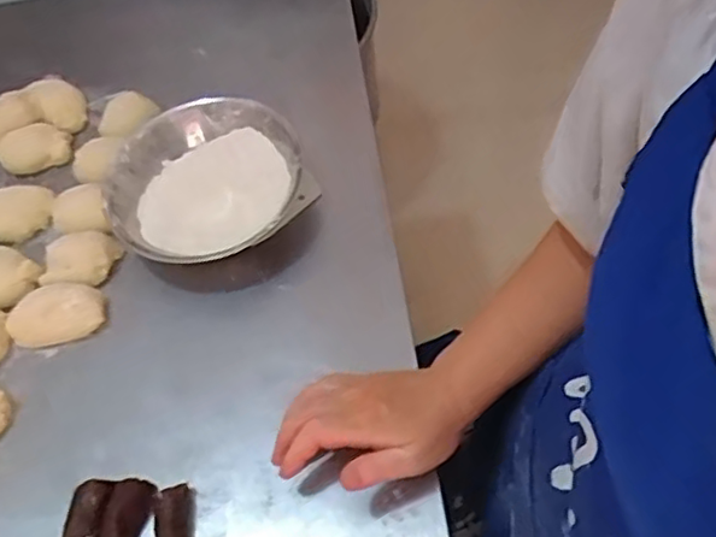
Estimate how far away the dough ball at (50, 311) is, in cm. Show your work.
Edges: (5, 324), (106, 304)
True size: about 9.2 cm
Size in the image = sqrt((106 - 5)^2 + (324 - 304)^2) = 103 px
Focal length: about 710 px
Depth = focal length * true size / size in the image = 710 * 9.2 / 103 = 63.4 cm
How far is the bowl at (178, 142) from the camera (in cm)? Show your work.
Edges: (103, 197), (317, 197)
True size: about 20.8 cm
Size in the image = 317 - 103 = 214 px
Depth = focal length * true size / size in the image = 710 * 20.8 / 214 = 69.0 cm
